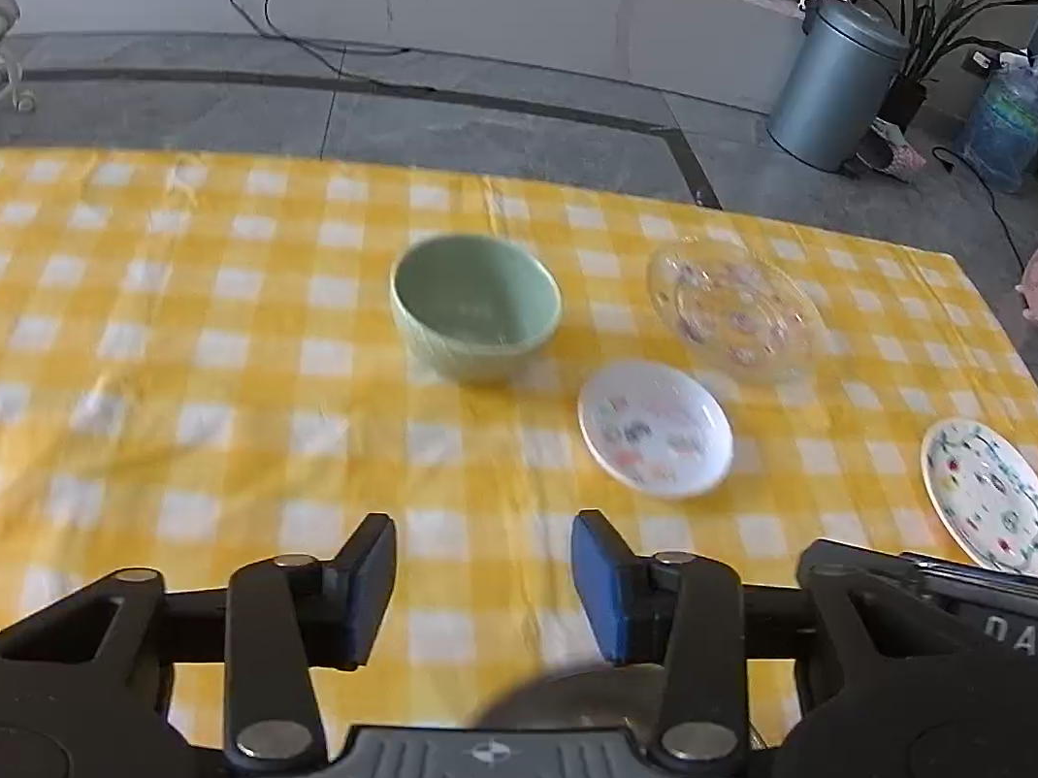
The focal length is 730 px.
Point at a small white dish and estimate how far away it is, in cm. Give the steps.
Location: (656, 429)
Edges: (580, 392), (729, 466)
Span in the image = √((729 − 580)² + (466 − 392)²) = 166 px
Actual span ≈ 9.9 cm
Depth = focal length × actual span ÷ span in the image = 730 × 9.9 ÷ 166 = 43.5 cm
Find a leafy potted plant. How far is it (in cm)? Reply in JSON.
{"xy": [935, 30], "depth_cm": 161.9}
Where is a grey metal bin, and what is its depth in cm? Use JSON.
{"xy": [844, 70], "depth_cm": 145.0}
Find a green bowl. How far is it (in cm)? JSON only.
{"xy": [472, 307], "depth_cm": 43.7}
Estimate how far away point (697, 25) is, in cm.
157.1
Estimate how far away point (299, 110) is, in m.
1.328
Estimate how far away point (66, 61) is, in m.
1.333
